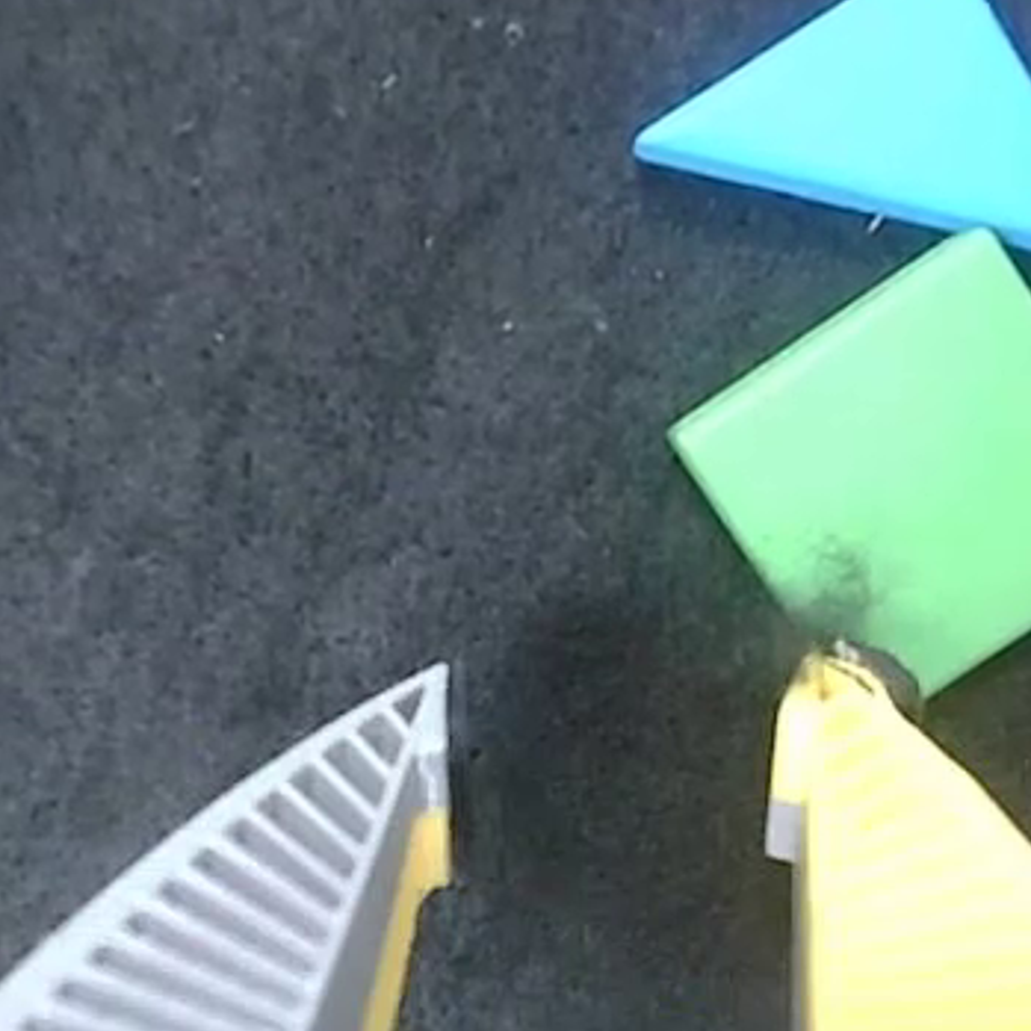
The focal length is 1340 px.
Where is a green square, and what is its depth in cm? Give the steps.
Pixel: (923, 471)
Opposite edges: (823, 326), (1026, 631)
Span in the image = √((1026 - 823)² + (631 - 326)²) = 366 px
True span ≈ 3.5 cm
Distance from the camera = focal length · true span / span in the image = 1340 · 3.5 / 366 = 12.8 cm
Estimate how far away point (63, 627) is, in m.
0.134
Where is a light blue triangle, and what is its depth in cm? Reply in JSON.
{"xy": [896, 107], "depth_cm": 12.6}
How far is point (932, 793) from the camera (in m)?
0.106
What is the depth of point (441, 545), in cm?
13.3
